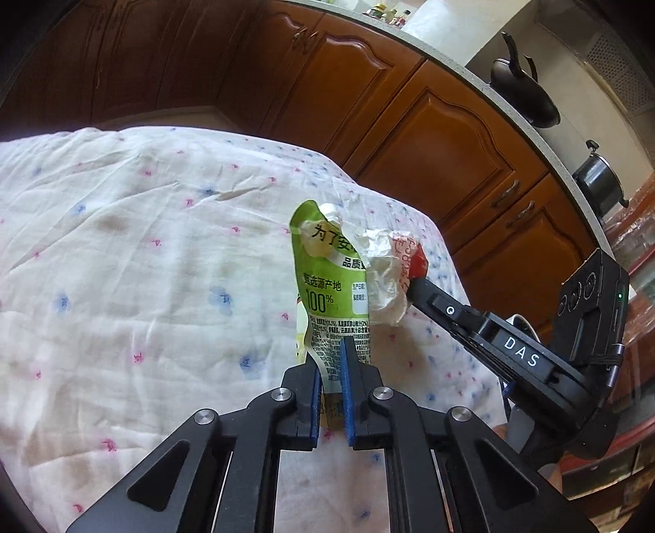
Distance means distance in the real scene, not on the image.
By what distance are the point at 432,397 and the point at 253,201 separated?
0.692ft

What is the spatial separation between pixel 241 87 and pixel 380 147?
0.78 meters

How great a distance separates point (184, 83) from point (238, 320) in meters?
1.24

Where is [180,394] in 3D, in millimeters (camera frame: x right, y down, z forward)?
(-72, 59, 98)

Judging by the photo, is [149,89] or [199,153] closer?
[199,153]

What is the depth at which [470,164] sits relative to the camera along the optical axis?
523 millimetres

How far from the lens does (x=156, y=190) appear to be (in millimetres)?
150

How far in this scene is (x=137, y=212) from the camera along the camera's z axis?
133 mm

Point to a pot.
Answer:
[599, 180]

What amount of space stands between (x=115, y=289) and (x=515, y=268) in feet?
2.41

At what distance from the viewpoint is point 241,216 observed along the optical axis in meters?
0.18

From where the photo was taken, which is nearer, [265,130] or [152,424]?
[152,424]

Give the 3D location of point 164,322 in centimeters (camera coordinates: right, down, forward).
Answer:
(-8.7, 2.6, 11.2)

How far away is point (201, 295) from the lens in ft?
0.43

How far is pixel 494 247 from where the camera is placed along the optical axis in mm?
557

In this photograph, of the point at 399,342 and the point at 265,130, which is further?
the point at 265,130

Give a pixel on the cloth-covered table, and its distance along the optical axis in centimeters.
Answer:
(123,253), 11.5 centimeters

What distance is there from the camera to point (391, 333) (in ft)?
0.62

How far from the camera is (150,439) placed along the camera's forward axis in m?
0.08

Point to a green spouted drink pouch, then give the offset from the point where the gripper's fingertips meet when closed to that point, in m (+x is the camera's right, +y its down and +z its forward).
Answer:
(328, 282), offset (-0.001, -0.030, -0.017)

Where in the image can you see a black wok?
(523, 89)
